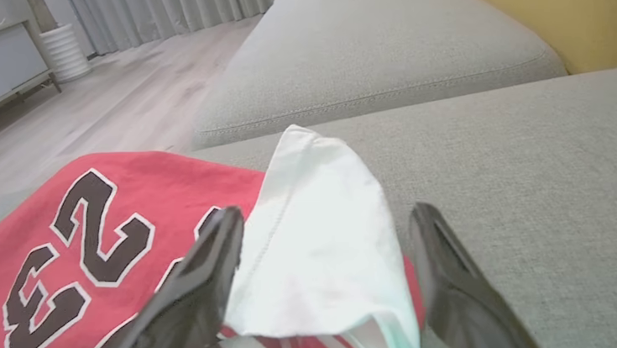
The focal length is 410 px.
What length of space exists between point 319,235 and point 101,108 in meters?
2.350

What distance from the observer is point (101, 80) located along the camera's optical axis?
283.9 centimetres

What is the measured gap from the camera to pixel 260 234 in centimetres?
20.4

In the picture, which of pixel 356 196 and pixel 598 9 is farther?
pixel 598 9

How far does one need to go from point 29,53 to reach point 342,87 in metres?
2.838

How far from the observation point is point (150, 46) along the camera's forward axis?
3522mm

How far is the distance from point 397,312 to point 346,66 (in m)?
0.510

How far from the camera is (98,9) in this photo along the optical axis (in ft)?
12.041

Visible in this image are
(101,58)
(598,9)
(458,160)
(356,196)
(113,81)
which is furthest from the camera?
(101,58)

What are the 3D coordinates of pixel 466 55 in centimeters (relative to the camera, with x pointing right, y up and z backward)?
(21.2, 15.9, -55.3)

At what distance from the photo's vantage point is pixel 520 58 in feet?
1.760

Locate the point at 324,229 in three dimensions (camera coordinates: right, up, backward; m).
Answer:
(0.007, -0.025, -0.180)

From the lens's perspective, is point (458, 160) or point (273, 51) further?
point (273, 51)

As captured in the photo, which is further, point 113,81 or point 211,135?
point 113,81

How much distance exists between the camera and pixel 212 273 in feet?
0.277

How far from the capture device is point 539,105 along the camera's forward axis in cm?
33.6

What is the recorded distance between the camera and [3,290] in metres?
0.240

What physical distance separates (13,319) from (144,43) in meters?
4.011

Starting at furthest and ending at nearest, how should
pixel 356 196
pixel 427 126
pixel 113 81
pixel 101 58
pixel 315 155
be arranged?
1. pixel 101 58
2. pixel 113 81
3. pixel 427 126
4. pixel 315 155
5. pixel 356 196

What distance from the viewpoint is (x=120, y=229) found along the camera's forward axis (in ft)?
0.695

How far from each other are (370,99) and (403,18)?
0.247 m

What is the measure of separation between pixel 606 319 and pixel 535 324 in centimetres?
2.8

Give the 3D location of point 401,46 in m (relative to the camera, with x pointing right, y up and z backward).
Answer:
(0.136, 0.185, -0.603)
